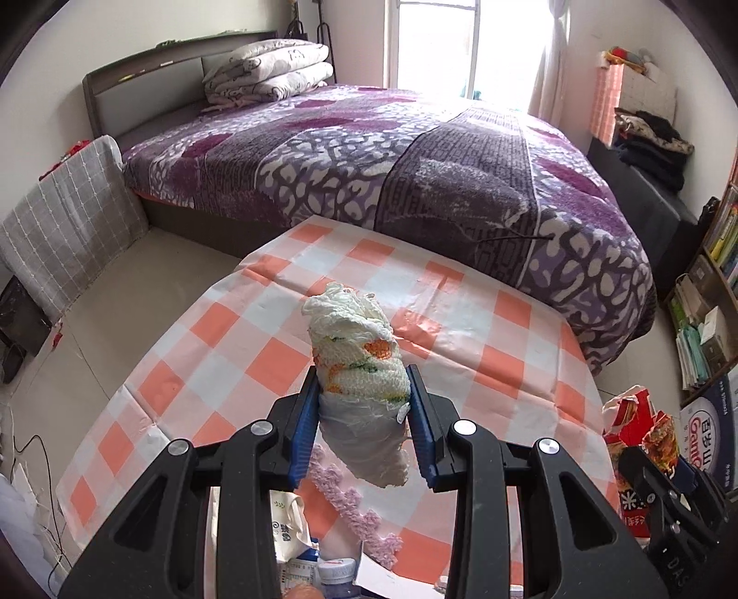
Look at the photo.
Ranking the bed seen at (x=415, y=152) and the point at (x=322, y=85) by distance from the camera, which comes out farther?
The point at (x=322, y=85) sits farther back.
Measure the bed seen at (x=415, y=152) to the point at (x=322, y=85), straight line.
It's about 162.9 cm.
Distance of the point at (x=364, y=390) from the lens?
I'd estimate 9.5 cm.
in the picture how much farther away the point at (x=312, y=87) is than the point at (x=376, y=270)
The point at (x=312, y=87) is 97.5 cm farther back.
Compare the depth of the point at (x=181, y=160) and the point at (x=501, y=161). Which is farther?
The point at (x=181, y=160) sits farther back.
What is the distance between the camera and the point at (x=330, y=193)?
That's 48.6 cm.
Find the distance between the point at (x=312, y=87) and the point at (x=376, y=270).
Approximately 167.0 cm.
